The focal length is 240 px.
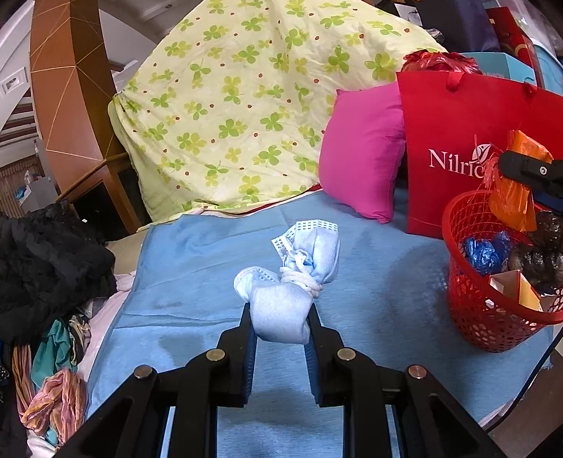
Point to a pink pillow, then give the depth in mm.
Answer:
(362, 158), 528 mm

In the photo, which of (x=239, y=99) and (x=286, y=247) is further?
(x=239, y=99)

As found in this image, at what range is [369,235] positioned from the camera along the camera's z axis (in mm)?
497

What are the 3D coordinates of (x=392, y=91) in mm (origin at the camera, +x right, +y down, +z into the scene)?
(264, -336, 453)

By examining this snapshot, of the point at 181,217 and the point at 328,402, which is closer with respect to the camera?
the point at 328,402

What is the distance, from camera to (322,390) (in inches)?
2.45

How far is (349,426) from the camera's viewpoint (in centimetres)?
4.5

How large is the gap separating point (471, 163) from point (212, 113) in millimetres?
1030

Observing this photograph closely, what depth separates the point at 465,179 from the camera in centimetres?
30.1

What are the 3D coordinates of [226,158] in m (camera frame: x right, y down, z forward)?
(-0.245, -0.321, 1.021)

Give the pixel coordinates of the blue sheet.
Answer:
[374,293]

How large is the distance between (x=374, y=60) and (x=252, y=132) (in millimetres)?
630

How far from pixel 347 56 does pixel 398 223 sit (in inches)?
22.44

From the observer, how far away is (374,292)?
1.165 ft

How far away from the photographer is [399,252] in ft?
1.38

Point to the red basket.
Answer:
(482,324)

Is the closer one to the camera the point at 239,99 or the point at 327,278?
the point at 327,278

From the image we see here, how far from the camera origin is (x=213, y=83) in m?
0.93

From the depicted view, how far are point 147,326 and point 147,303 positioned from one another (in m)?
0.10

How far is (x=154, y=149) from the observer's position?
0.94 metres
